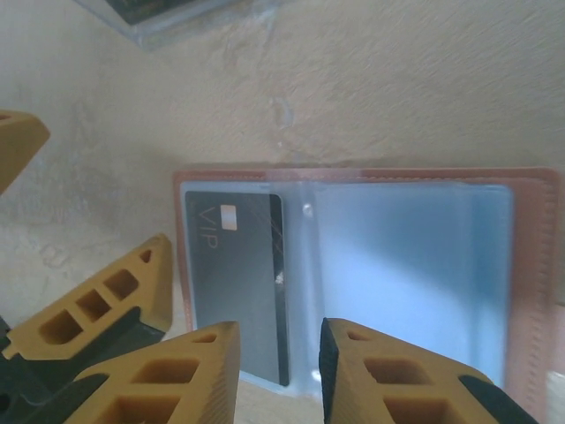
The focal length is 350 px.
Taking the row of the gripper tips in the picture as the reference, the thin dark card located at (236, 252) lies above it.
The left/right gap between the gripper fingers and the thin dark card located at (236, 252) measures 2 centimetres to the left.
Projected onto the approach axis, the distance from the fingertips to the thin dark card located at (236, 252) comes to 6 centimetres.
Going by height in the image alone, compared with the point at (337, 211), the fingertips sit lower.
